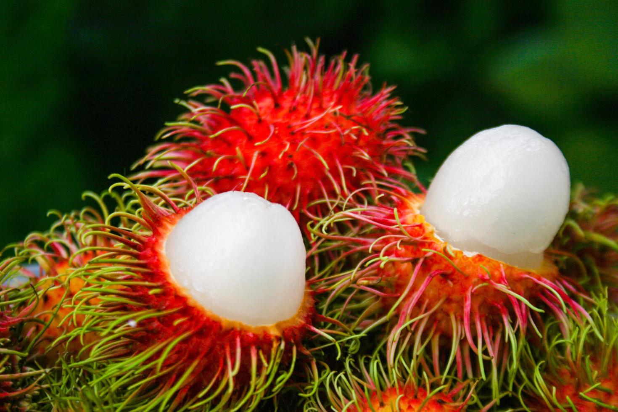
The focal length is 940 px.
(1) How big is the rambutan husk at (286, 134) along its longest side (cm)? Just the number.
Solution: 6.1
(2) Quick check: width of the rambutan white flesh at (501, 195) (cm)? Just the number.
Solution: 2.9
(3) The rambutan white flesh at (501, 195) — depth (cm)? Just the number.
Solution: 18.3
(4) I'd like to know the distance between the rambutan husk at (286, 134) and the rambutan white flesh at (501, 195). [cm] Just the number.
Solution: 4.7
